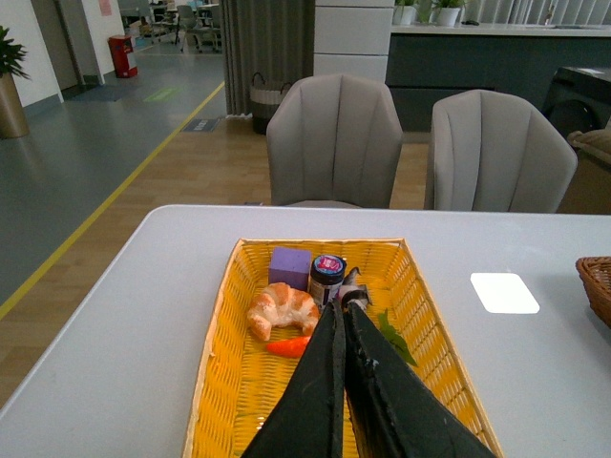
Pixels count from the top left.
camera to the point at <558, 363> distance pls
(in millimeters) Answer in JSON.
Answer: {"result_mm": 499}
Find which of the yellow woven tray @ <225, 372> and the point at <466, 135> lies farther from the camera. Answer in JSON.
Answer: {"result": "point at <466, 135>"}
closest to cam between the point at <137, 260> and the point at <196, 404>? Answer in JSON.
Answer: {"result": "point at <196, 404>"}
